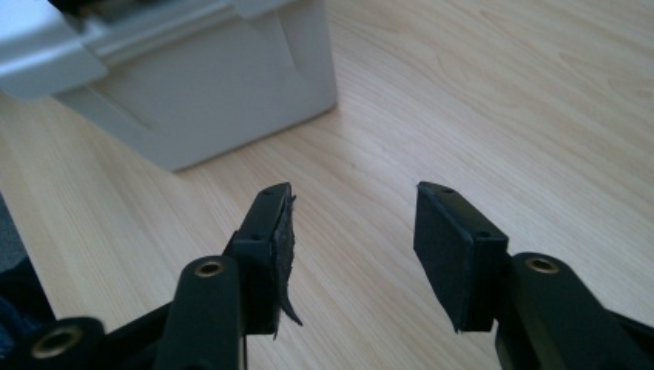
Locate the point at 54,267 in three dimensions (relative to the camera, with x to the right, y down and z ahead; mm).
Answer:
(-210, 64, 257)

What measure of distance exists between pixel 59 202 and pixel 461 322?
0.328 meters

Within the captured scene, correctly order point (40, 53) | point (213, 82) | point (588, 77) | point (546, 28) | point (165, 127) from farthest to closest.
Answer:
point (546, 28), point (588, 77), point (165, 127), point (213, 82), point (40, 53)

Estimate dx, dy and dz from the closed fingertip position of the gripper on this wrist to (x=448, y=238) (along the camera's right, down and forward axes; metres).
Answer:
(0.020, 0.006, -0.032)

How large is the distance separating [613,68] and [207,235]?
0.325 meters

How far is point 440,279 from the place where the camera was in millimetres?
86

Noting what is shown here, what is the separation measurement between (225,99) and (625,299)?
0.265m

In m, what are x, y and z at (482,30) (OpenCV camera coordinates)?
(0.131, -0.130, 0.281)

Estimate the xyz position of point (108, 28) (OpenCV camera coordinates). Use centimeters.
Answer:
(-9.7, -6.9, 14.8)

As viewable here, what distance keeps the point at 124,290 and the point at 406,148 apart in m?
0.230

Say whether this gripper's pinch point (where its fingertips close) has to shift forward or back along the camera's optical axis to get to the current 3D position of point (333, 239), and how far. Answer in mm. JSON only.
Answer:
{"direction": "forward", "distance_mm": 118}

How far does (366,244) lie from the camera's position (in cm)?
22.6

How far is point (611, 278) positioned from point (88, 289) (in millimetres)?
347

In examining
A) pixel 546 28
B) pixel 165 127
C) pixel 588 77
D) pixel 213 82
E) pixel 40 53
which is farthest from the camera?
pixel 546 28

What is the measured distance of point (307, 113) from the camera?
0.259m

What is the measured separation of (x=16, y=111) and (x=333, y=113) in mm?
324

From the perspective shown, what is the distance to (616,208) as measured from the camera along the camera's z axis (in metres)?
0.210

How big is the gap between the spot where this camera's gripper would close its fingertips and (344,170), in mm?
139

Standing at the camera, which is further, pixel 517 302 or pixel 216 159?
pixel 216 159

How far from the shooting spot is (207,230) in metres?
0.248

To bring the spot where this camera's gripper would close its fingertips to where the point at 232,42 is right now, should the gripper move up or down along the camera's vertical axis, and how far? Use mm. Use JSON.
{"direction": "up", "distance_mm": 82}

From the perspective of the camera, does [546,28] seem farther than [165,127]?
Yes

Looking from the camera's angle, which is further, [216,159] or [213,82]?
[216,159]

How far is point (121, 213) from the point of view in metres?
0.266

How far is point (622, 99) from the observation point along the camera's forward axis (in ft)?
0.779

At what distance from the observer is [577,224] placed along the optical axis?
0.689ft

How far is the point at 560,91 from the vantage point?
247 millimetres
